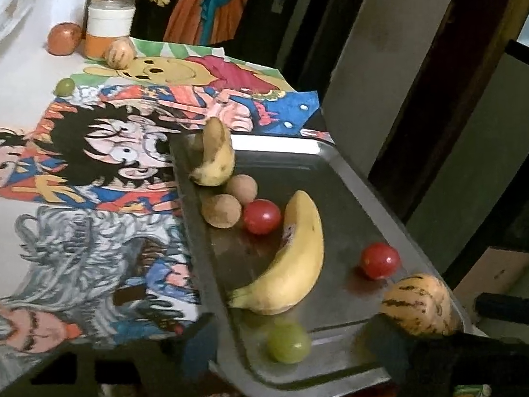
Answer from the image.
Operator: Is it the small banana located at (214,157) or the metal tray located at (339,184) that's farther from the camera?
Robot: metal tray
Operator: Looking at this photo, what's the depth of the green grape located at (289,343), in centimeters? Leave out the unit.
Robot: 19.8
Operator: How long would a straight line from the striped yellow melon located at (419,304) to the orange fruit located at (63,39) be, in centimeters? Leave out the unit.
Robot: 63.7
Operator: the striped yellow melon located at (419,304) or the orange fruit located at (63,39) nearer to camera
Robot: striped yellow melon
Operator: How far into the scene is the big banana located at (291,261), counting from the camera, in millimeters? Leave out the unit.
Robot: 231
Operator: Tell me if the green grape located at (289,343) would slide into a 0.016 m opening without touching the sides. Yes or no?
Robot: no
